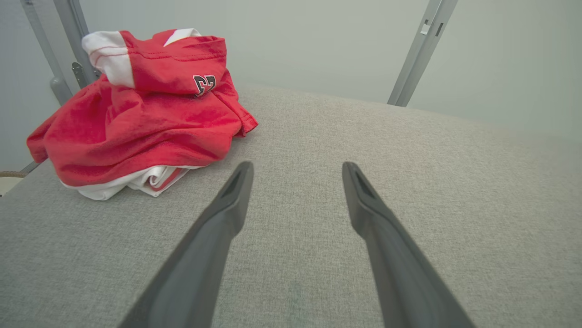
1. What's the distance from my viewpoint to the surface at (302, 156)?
It's 10.6in away.
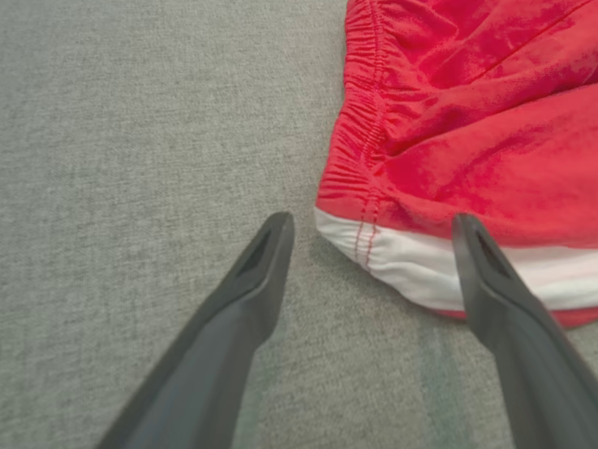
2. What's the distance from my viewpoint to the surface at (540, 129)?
It's 5.0in away.
